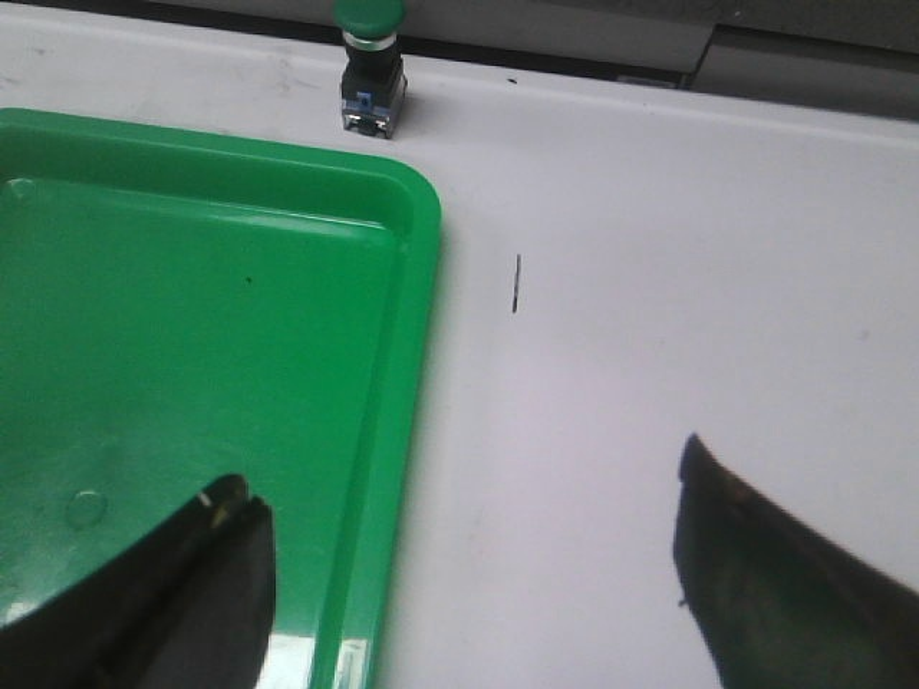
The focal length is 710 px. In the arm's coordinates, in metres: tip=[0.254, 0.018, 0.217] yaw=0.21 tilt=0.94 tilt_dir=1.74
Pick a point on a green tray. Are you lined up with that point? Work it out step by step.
Green tray: at (216, 297)
Going straight down, the gripper lands at: (448, 680)
Gap right in the picture: about -0.117 m
Gap up in the picture: about 0.172 m
Picture right, in the arm's axes = (cos(yaw), sin(yaw)) = (cos(0.21), sin(0.21)) = (0.978, 0.208)
Picture up, in the arm's axes = (-sin(yaw), cos(yaw)) = (-0.208, 0.978)
Move = gap right * picture right + gap up * picture up = -0.117 * (0.978, 0.208) + 0.172 * (-0.208, 0.978) = (-0.150, 0.144) m
Target = tip + move = (0.254, 0.018) + (-0.150, 0.144) = (0.104, 0.162) m
Distance to move = sqrt((-0.150)^2 + 0.144^2) = 0.208 m
Lined up (within 0.02 m)? 0.208 >= 0.02, so no
